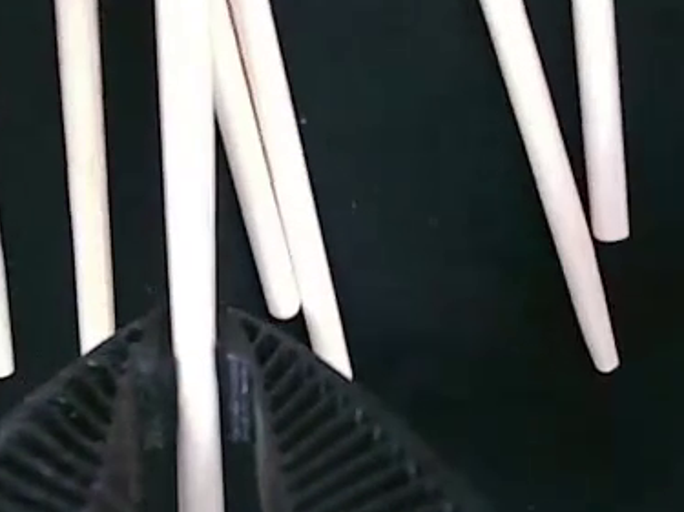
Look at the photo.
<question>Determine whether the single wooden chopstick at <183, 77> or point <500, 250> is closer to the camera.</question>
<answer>The single wooden chopstick at <183, 77>.</answer>
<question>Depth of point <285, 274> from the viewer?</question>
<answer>Approximately 137 mm.</answer>
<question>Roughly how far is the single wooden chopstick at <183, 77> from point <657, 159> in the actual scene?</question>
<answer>Approximately 80 mm.</answer>
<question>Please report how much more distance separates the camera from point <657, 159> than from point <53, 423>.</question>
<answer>Approximately 43 mm.</answer>
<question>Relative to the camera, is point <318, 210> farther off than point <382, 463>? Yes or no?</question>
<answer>Yes.</answer>
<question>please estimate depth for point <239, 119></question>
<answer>Approximately 127 mm.</answer>
